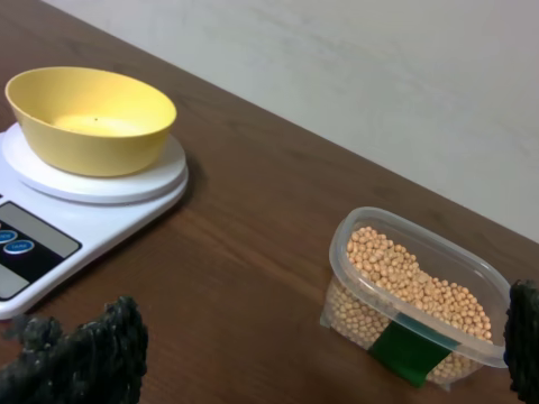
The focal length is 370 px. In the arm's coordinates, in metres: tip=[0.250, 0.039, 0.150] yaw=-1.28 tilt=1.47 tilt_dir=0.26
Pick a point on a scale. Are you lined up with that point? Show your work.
Scale: pixel (28, 242)
Spot straight below the gripper: below the picture
Offset right in the picture ≈ -0.159 m
Offset up in the picture ≈ 0.128 m
Picture right, in the arm's axes = (cos(yaw), sin(yaw)) = (cos(-1.28), sin(-1.28)) = (0.287, -0.958)
Picture up, in the arm's axes = (-sin(yaw), cos(yaw)) = (0.958, 0.287)
Move = offset right × picture right + offset up × picture up = -0.159 × (0.287, -0.958) + 0.128 × (0.958, 0.287) = (0.077, 0.189) m
Goal = tip + move = (0.250, 0.039) + (0.077, 0.189) = (0.327, 0.228) m
Length of the move = √(0.077² + 0.189²) = 0.204 m
Lined up (within 0.02 m)? 0.204 ≥ 0.02, so no
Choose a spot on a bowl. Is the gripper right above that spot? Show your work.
Bowl: pixel (91, 118)
Spot straight below the gripper: below the picture
Offset right in the picture ≈ -0.189 m
Offset up in the picture ≈ 0.263 m
Picture right, in the arm's axes = (cos(yaw), sin(yaw)) = (cos(-1.28), sin(-1.28)) = (0.287, -0.958)
Picture up, in the arm's axes = (-sin(yaw), cos(yaw)) = (0.958, 0.287)
Move = offset right × picture right + offset up × picture up = -0.189 × (0.287, -0.958) + 0.263 × (0.958, 0.287) = (0.198, 0.257) m
Goal = tip + move = (0.250, 0.039) + (0.198, 0.257) = (0.448, 0.296) m
Length of the move = √(0.198² + 0.257²) = 0.324 m
Lined up (within 0.02 m)? 0.324 ≥ 0.02, so no
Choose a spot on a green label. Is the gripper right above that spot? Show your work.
Green label: pixel (407, 350)
Spot straight below the gripper: below the picture
Offset right in the picture ≈ 0.114 m
Offset up in the picture ≈ 0.109 m
Picture right, in the arm's axes = (cos(yaw), sin(yaw)) = (cos(-1.28), sin(-1.28)) = (0.287, -0.958)
Picture up, in the arm's axes = (-sin(yaw), cos(yaw)) = (0.958, 0.287)
Move = offset right × picture right + offset up × picture up = 0.114 × (0.287, -0.958) + 0.109 × (0.958, 0.287) = (0.137, -0.078) m
Goal = tip + move = (0.250, 0.039) + (0.137, -0.078) = (0.387, -0.039) m
Length of the move = √(0.137² + (-0.078)²) = 0.158 m
Lined up (within 0.02 m)? 0.158 ≥ 0.02, so no
